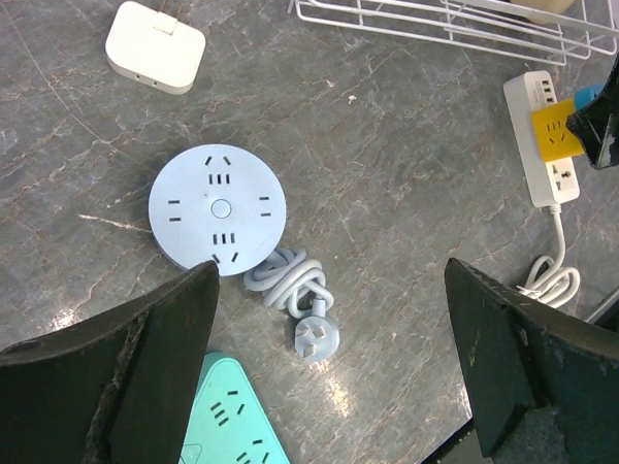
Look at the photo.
- If the plug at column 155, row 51 were pushed a little toward the right edge of the frame, would it get farther from the centre?
- No.
- If I poke the left side of the white power strip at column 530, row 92, as seen in the image, does it move closer to the plug?
- No.
- Which would a tape measure from the camera show a smaller reading for, the plug or the white power strip?
- The plug.
- To focus on the white power strip instead of the plug, should a photographer set the lens nearer or farther?
- Farther.
- If I slice the image with a vertical cut through the gripper, which piece, right or left, would not contain the white power strip?
- Left.
